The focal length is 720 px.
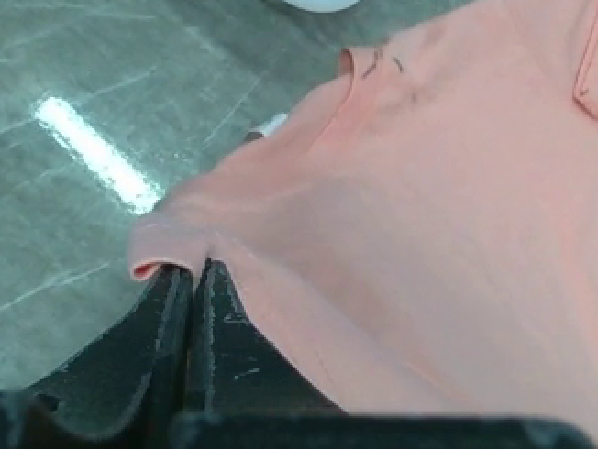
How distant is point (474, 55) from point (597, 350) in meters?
0.216

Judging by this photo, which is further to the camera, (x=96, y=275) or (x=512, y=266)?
(x=512, y=266)

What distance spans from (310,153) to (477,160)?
0.133 m

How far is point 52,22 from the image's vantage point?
458 millimetres

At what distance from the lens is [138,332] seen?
0.100m

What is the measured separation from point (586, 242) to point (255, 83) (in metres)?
0.253

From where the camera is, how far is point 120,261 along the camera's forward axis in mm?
460

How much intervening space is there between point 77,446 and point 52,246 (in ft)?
1.416

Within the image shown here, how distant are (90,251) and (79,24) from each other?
0.152 metres

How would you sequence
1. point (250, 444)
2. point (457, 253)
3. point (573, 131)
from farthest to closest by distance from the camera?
point (573, 131) > point (457, 253) > point (250, 444)

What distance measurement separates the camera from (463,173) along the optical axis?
48.1 centimetres

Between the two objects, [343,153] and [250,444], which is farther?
[343,153]

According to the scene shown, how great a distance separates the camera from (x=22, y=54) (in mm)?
451

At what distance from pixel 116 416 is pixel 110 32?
0.439 metres

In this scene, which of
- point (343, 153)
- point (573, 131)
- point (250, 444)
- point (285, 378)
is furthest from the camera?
point (573, 131)

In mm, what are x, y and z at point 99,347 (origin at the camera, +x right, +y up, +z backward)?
(-27, -16, -95)

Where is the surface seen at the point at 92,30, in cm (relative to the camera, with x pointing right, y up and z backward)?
(-13.8, 13.0, -46.5)

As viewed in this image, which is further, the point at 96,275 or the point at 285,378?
the point at 96,275

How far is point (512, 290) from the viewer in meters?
0.482

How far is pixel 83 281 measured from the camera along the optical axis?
452 mm

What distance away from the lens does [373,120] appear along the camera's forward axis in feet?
1.483

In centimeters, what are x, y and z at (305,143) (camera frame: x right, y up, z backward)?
(0.3, 4.6, -41.3)

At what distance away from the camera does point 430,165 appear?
469 mm
